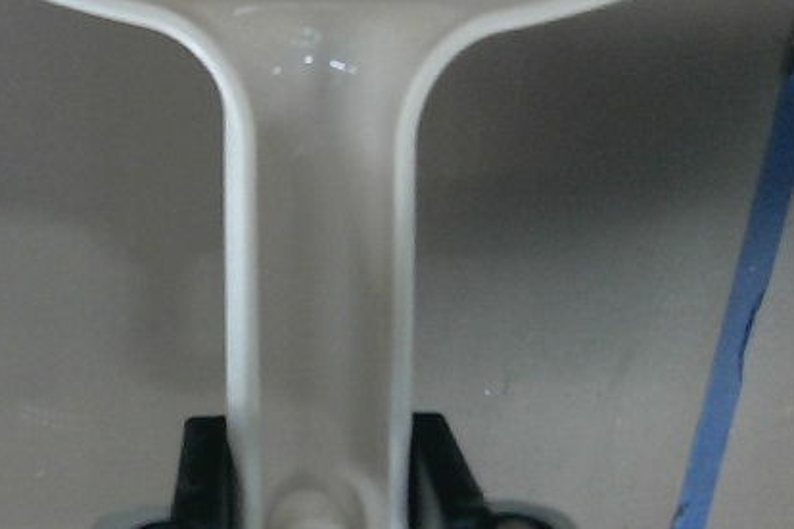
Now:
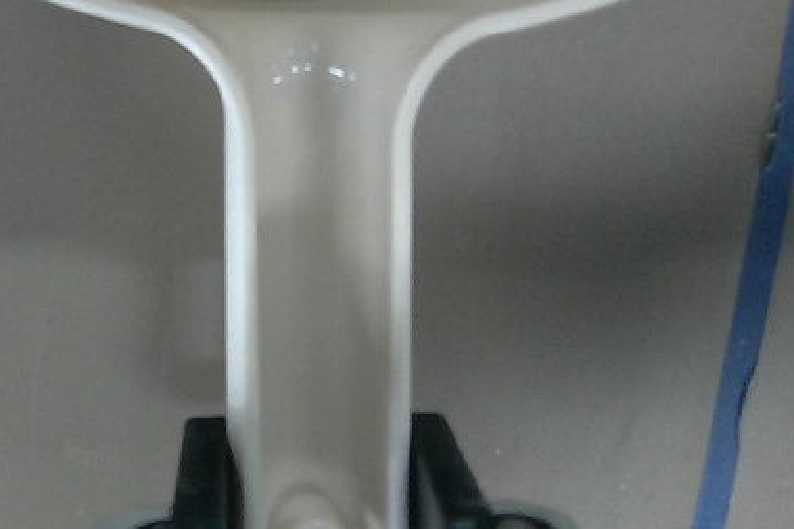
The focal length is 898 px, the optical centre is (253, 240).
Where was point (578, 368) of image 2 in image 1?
[575, 303]
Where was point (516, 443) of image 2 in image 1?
[508, 383]
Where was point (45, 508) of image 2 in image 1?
[3, 472]
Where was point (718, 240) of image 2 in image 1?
[731, 161]
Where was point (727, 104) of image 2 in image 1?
[750, 7]
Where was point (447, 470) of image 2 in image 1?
on the gripper
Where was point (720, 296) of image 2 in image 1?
[730, 221]
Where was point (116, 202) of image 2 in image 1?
[58, 141]
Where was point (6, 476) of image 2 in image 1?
out of view
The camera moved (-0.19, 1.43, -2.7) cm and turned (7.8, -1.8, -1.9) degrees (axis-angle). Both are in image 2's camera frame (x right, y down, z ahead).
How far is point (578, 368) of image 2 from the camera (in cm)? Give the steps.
In image 1: (575, 303)
Lens distortion: small
Corrected for the turn = (575, 303) rotated by (-7.8, 1.8, 1.9) degrees = (610, 441)
Shift in y = 441 - 368 = 73 px
Pixels from centre = 441 - 240 = 201 px
Depth = (focal length * move down - pixels from centre * move ahead) / shift = (898 * 1.43 - 201 * (-2.7)) / 73 = (1284.14 - (-542.7)) / 73 = 1826.84 / 73 = 25.0 cm
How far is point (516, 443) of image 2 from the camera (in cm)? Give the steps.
In image 1: (508, 383)
Lens distortion: small
Corrected for the turn = (508, 383) rotated by (-7.8, 1.8, 1.9) degrees = (541, 523)
Shift in y = 523 - 443 = 80 px
Pixels from centre = 523 - 240 = 283 px
Depth = (focal length * move down - pixels from centre * move ahead) / shift = (898 * 1.43 - 283 * (-2.7)) / 80 = (1284.14 - (-764.1)) / 80 = 2048.24 / 80 = 25.6 cm
